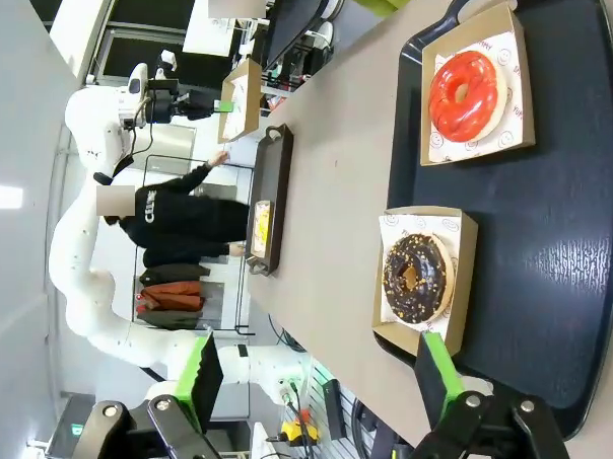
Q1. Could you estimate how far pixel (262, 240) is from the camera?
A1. approximately 3.1 feet

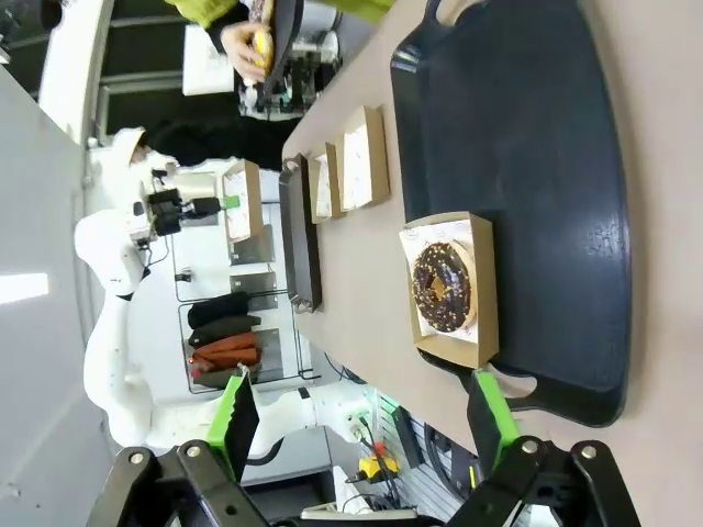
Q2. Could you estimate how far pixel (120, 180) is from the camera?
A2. approximately 13.0 feet

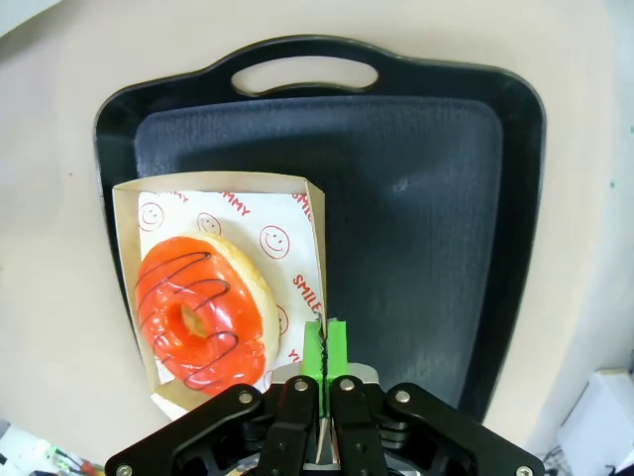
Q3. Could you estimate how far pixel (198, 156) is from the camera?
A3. approximately 0.7 feet

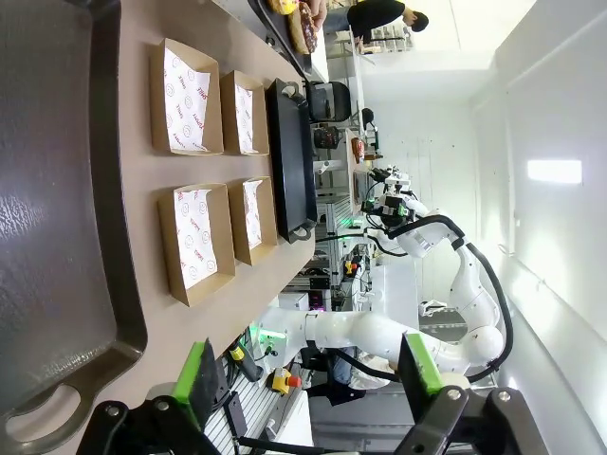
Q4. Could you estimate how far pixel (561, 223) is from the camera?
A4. approximately 8.0 feet

